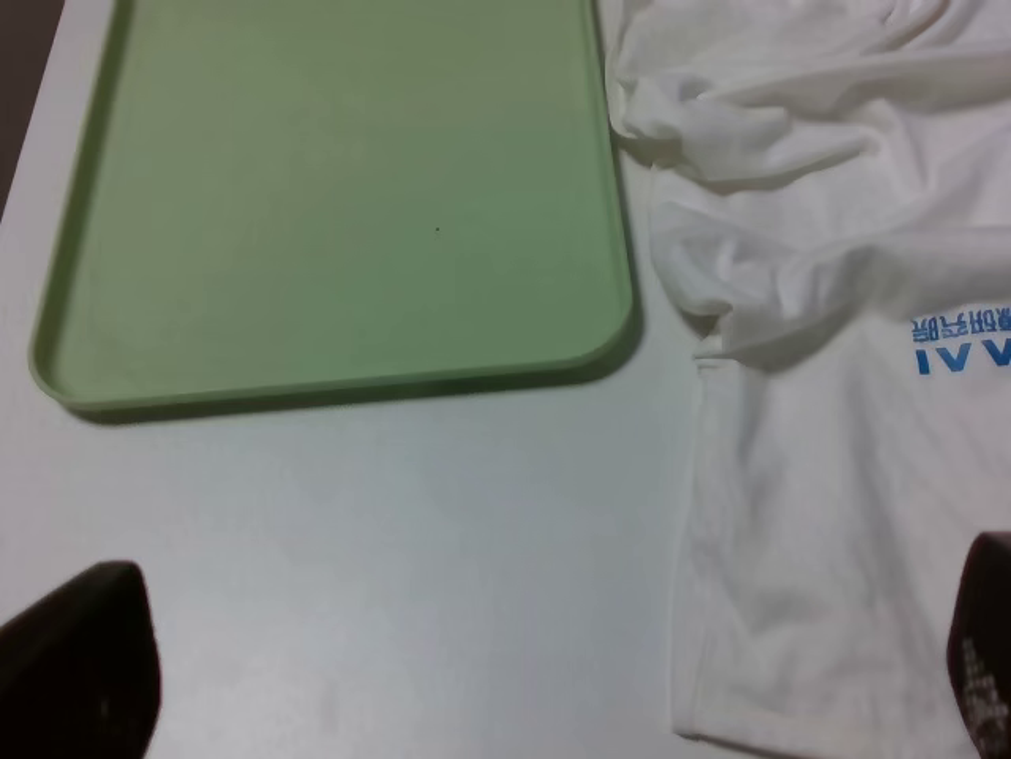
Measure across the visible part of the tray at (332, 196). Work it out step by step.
Physical size ≈ 27.1 cm
Edges: (67, 205), (618, 205)
Size in the image = 618 - 67 = 551 px
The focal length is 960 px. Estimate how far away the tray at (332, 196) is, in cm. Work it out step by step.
Distance from the camera = focal length × physical size / size in the image = 960 × 27.1 / 551 = 47.2 cm
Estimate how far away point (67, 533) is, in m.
0.39
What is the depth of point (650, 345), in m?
0.41
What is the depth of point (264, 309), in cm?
43.8
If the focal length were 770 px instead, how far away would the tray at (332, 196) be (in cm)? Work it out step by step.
Distance from the camera = focal length × physical size / size in the image = 770 × 27.1 / 551 = 37.9 cm
